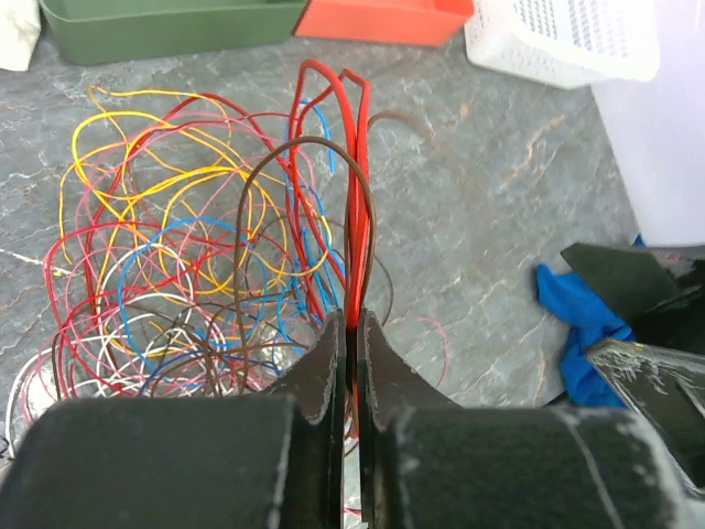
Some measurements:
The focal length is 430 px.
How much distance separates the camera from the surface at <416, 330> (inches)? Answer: I'd estimate 17.7 inches.
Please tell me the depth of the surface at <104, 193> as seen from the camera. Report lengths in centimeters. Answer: 33.9 centimeters.
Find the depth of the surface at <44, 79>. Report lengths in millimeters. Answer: Depth: 332 millimeters.
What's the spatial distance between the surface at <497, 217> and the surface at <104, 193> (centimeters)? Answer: About 41.3 centimeters.
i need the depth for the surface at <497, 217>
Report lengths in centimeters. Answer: About 52.2 centimeters from the camera.
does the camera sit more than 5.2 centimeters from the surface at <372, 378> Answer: Yes.
